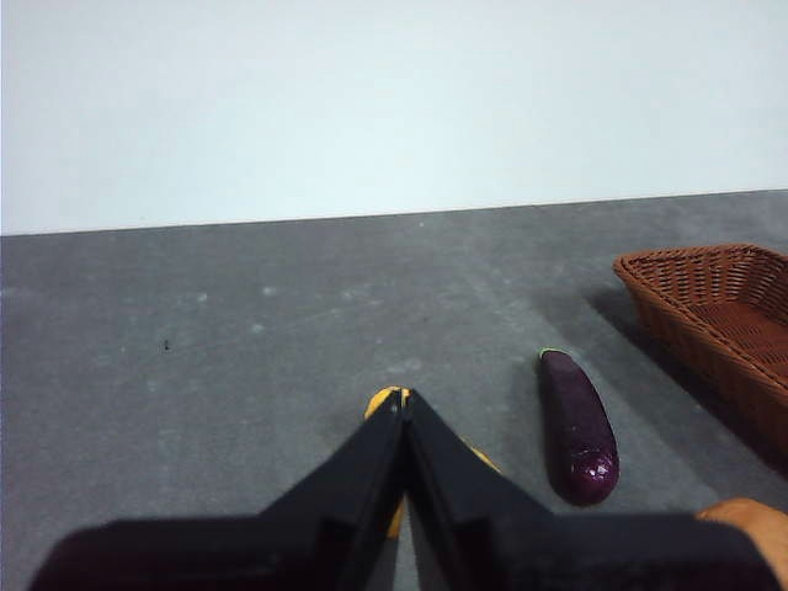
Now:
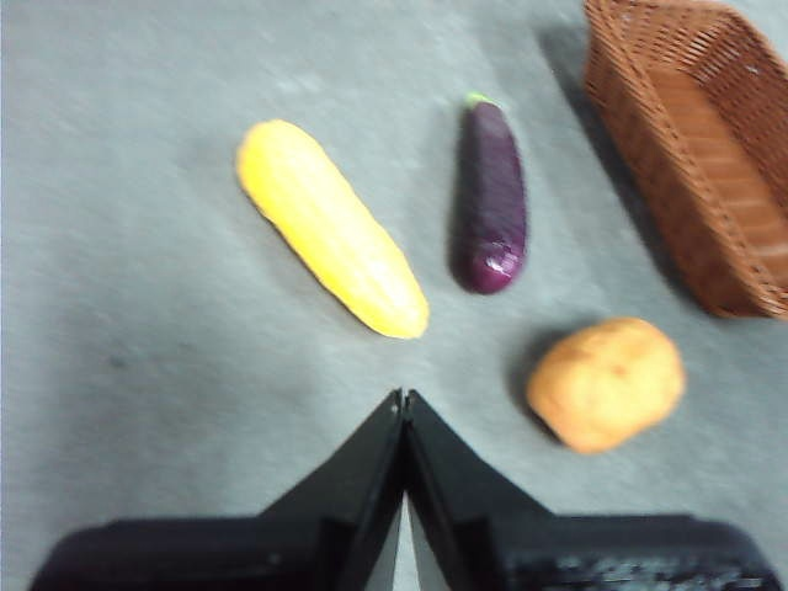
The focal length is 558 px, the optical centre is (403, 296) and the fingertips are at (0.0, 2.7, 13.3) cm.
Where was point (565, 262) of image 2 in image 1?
[668, 470]
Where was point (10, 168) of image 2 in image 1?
[204, 453]
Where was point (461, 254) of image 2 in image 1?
[559, 470]
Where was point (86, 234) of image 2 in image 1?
[255, 492]
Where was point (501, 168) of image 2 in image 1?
[576, 393]
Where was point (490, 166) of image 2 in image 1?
[566, 393]
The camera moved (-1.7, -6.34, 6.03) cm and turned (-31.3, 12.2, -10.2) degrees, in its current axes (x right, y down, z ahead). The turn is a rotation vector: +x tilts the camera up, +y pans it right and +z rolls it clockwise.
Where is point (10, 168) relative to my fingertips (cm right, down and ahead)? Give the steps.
Match in image 1: (204, 453)
Lens distortion: small
Corrected for the turn = (204, 453) rotated by (31.3, -12.2, 10.2) degrees = (50, 85)
Parallax in y = 85 - 168 = -83 px
Pixels from centre = 85 - 296 = -211 px
Depth = (focal length * move down - pixels from centre * move ahead) / parallax = (558 * (-6.34) - (-211) * 6.03) / (-83) = (-3537.72 - (-1272.33)) / (-83) = -2265.39 / (-83) = 27.3 cm
Right of the camera = (x - centre x) * depth / focal length = (10 - 403) * 27.3 / 558 = -19.2 cm
Down from the camera = (y - centre y) * depth / focal length = (168 - 296) * 27.3 / 558 = -6.3 cm
From the fingertips = (right, down, depth) - fingertips = (-19.2, -6.3, 27.3) - (0.0, 2.7, 13.3) = (-19.2, -9.0, 14.0) cm
Would closing now pinch that exact spot? no
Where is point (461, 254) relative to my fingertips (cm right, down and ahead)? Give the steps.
Match in image 1: (559, 470)
Lens distortion: small
Corrected for the turn = (559, 470) rotated by (31.3, -12.2, 10.2) degrees = (428, 170)
Parallax in y = 170 - 254 = -84 px
Pixels from centre = 170 - 296 = -126 px
Depth = (focal length * move down - pixels from centre * move ahead) / parallax = (558 * (-6.34) - (-126) * 6.03) / (-84) = (-3537.72 - (-759.78)) / (-84) = -2777.94 / (-84) = 33.1 cm
Right of the camera = (x - centre x) * depth / focal length = (461 - 403) * 33.1 / 558 = 3.4 cm
Down from the camera = (y - centre y) * depth / focal length = (254 - 296) * 33.1 / 558 = -2.5 cm
From the fingertips = (right, down, depth) - fingertips = (3.4, -2.5, 33.1) - (0.0, 2.7, 13.3) = (3.4, -5.2, 19.8) cm
Would closing now pinch that exact spot? no
